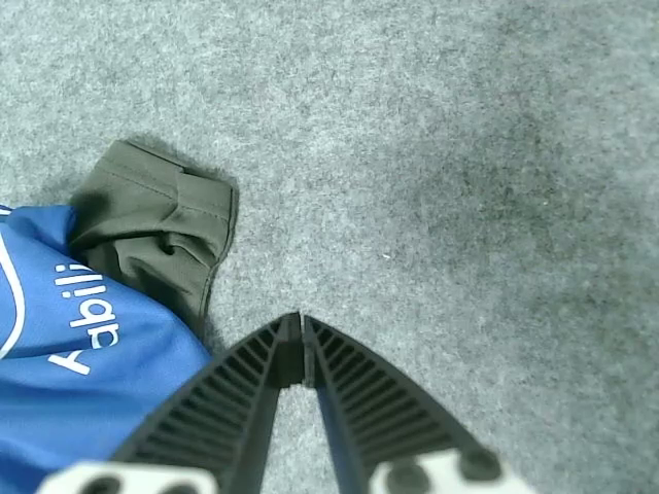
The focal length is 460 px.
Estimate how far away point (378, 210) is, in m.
0.22
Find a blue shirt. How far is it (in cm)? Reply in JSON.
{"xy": [72, 391], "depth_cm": 20.1}
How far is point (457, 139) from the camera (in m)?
0.22
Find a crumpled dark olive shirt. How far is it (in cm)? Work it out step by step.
Pixel: (154, 220)
Edge pixels: (88, 177), (220, 264)
Size in the image = √((220 - 88)² + (264 - 177)²) = 158 px
Physical size ≈ 8.3 cm
Depth = focal length × physical size / size in the image = 460 × 8.3 / 158 = 24.2 cm
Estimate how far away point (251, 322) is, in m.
0.23
